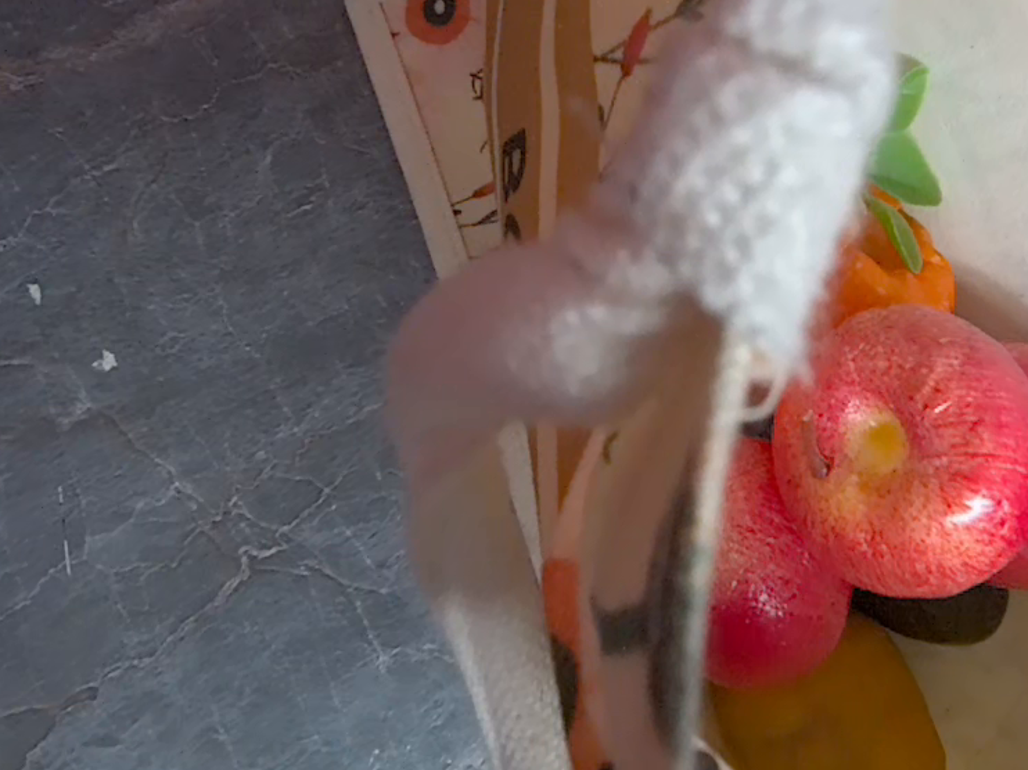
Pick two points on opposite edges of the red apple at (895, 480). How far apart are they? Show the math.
True size ≈ 5.8 cm
Opposite edges: (831, 570), (995, 342)
Size in the image = sqrt((995 - 831)^2 + (570 - 342)^2) = 281 px
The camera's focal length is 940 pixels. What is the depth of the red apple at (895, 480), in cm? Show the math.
Distance from the camera = focal length * true size / size in the image = 940 * 5.8 / 281 = 19.4 cm
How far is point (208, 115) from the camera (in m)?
0.309
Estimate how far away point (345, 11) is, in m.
0.322
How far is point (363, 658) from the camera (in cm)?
30.1
